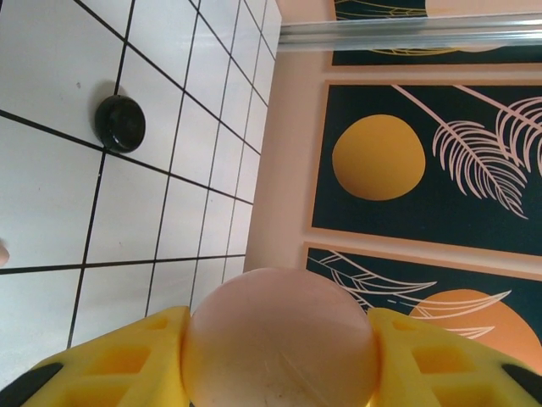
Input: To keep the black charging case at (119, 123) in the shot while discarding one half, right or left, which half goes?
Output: Right
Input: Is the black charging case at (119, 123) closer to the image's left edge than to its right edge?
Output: Yes
